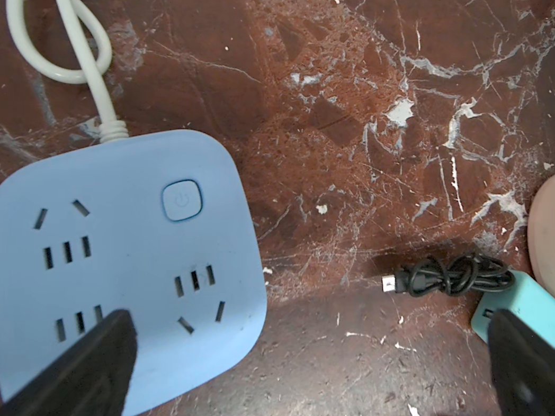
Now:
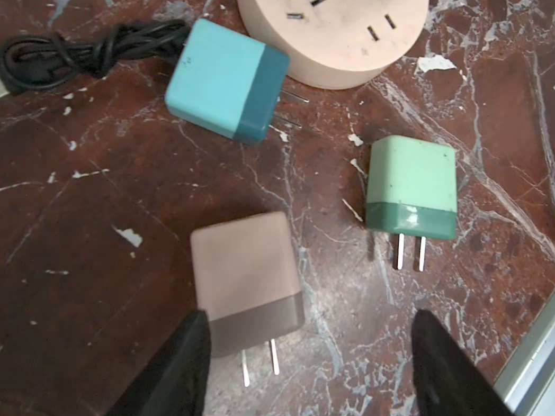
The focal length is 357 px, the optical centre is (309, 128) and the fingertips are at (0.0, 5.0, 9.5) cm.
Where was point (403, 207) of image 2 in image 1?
out of view
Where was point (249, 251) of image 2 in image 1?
out of view
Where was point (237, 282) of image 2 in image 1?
out of view
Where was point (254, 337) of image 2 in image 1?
out of view
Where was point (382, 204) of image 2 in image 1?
out of view
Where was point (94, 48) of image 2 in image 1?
[462, 275]
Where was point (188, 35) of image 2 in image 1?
[518, 289]
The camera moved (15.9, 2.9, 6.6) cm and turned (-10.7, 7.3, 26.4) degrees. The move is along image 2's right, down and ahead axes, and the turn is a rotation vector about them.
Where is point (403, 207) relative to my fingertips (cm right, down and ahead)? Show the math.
In image 1: out of view, so can't triangulate
Depth ≈ 17.0 cm
Right of the camera ≈ 4.5 cm
Down from the camera ≈ 3.5 cm
Offset = (right, down, depth) - fingertips = (4.5, 3.5, 17.0) - (0.0, 5.0, 9.5) = (4.5, -1.5, 7.5) cm
Is that point where the fingertips would close? no
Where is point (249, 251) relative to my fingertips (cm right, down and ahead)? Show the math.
In image 1: out of view, so can't triangulate
Depth ≈ 14.5 cm
Right of the camera ≈ -2.4 cm
Down from the camera ≈ 4.7 cm
Offset = (right, down, depth) - fingertips = (-2.4, 4.7, 14.5) - (0.0, 5.0, 9.5) = (-2.4, -0.3, 5.0) cm
Is that point where the fingertips would close? no
